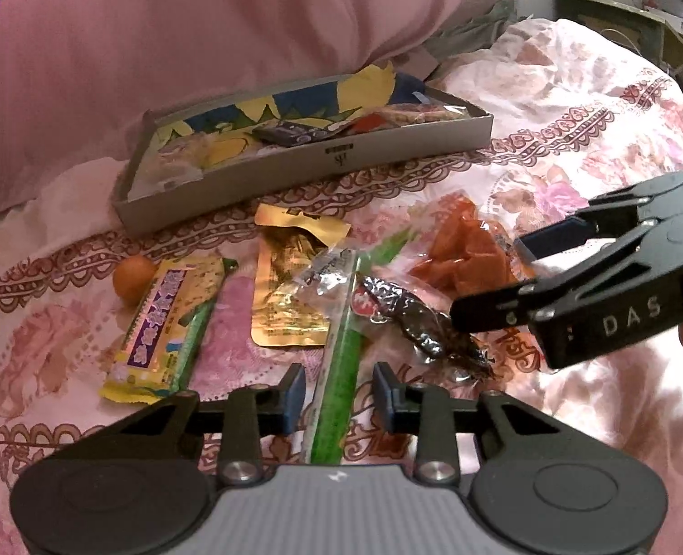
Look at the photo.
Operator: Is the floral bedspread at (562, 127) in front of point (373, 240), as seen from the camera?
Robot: Nope.
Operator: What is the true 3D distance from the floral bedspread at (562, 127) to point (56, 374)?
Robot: 57.5 cm.
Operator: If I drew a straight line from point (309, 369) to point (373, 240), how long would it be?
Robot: 10.3 cm.
